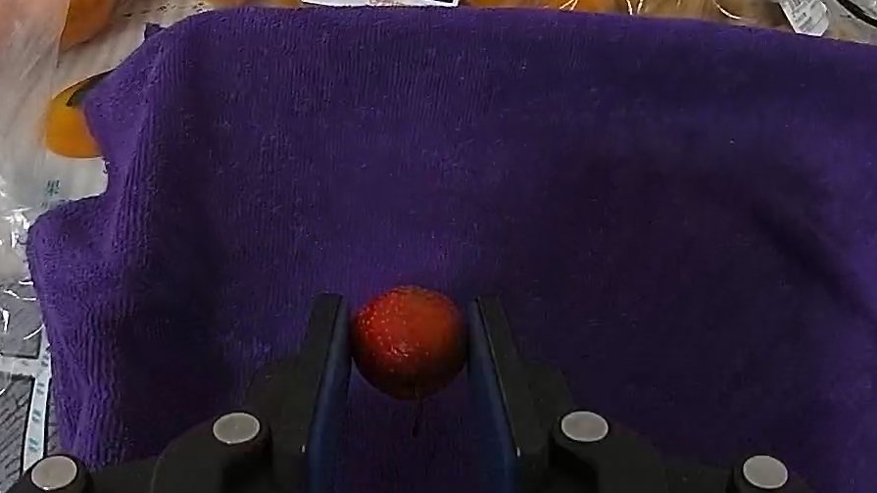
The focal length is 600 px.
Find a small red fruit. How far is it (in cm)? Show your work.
Position in the image: (409, 340)
Opposite edges: (409, 286), (409, 399)
Span in the image = 399 − 286 = 113 px
Real span ≈ 2.2 cm
Distance from the camera = focal length × real span ÷ span in the image = 600 × 2.2 ÷ 113 = 11.7 cm
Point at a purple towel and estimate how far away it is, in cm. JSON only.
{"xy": [563, 166], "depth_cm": 17.6}
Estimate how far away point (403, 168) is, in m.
0.169
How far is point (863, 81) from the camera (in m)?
0.183
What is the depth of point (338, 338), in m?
0.105
